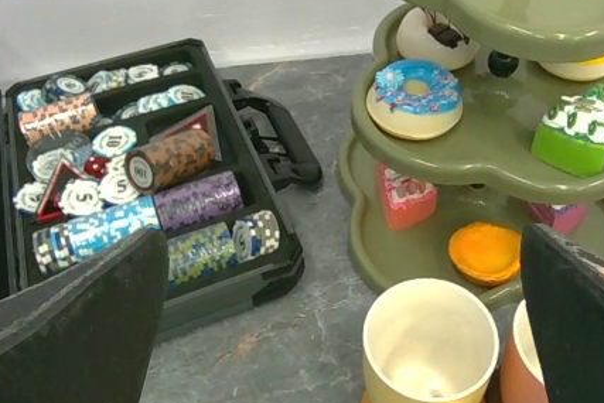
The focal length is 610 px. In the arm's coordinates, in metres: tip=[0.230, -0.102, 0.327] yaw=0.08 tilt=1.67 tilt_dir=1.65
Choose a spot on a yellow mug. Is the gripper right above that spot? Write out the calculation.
Yellow mug: pixel (429, 338)
Going straight down, the gripper lands: below the image
Error right in the image ≈ 0.054 m
Error up in the image ≈ 0.117 m
Image right, in the arm's axes = (cos(yaw), sin(yaw)) = (cos(0.08), sin(0.08)) = (0.997, 0.080)
Image up, in the arm's axes = (-sin(yaw), cos(yaw)) = (-0.080, 0.997)
Move = error right · image right + error up · image up = 0.054 · (0.997, 0.080) + 0.117 · (-0.080, 0.997) = (0.044, 0.121) m
Goal = tip + move = (0.230, -0.102) + (0.044, 0.121) = (0.274, 0.019) m
Length of the move = √(0.044² + 0.121²) = 0.129 m
Lined up (within 0.02 m)? 0.129 ≥ 0.02, so no
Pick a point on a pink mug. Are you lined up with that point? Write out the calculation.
Pink mug: pixel (525, 392)
Going straight down, the gripper lands: below the image
Error right in the image ≈ 0.105 m
Error up in the image ≈ 0.069 m
Image right, in the arm's axes = (cos(yaw), sin(yaw)) = (cos(0.08), sin(0.08)) = (0.997, 0.080)
Image up, in the arm's axes = (-sin(yaw), cos(yaw)) = (-0.080, 0.997)
Move = error right · image right + error up · image up = 0.105 · (0.997, 0.080) + 0.069 · (-0.080, 0.997) = (0.099, 0.077) m
Goal = tip + move = (0.230, -0.102) + (0.099, 0.077) = (0.329, -0.025) m
Length of the move = √(0.099² + 0.077²) = 0.125 m
Lined up (within 0.02 m)? 0.125 ≥ 0.02, so no
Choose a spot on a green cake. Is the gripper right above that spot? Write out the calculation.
Green cake: pixel (570, 144)
Going straight down, the gripper lands: below the image
Error right in the image ≈ 0.151 m
Error up in the image ≈ 0.206 m
Image right, in the arm's axes = (cos(yaw), sin(yaw)) = (cos(0.08), sin(0.08)) = (0.997, 0.080)
Image up, in the arm's axes = (-sin(yaw), cos(yaw)) = (-0.080, 0.997)
Move = error right · image right + error up · image up = 0.151 · (0.997, 0.080) + 0.206 · (-0.080, 0.997) = (0.134, 0.217) m
Goal = tip + move = (0.230, -0.102) + (0.134, 0.217) = (0.364, 0.115) m
Length of the move = √(0.134² + 0.217²) = 0.255 m
Lined up (within 0.02 m)? 0.255 ≥ 0.02, so no
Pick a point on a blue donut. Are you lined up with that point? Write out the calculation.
Blue donut: pixel (437, 102)
Going straight down, the gripper lands: below the image
Error right in the image ≈ 0.065 m
Error up in the image ≈ 0.244 m
Image right, in the arm's axes = (cos(yaw), sin(yaw)) = (cos(0.08), sin(0.08)) = (0.997, 0.080)
Image up, in the arm's axes = (-sin(yaw), cos(yaw)) = (-0.080, 0.997)
Move = error right · image right + error up · image up = 0.065 · (0.997, 0.080) + 0.244 · (-0.080, 0.997) = (0.045, 0.248) m
Goal = tip + move = (0.230, -0.102) + (0.045, 0.248) = (0.275, 0.146) m
Length of the move = √(0.045² + 0.248²) = 0.252 m
Lined up (within 0.02 m)? 0.252 ≥ 0.02, so no
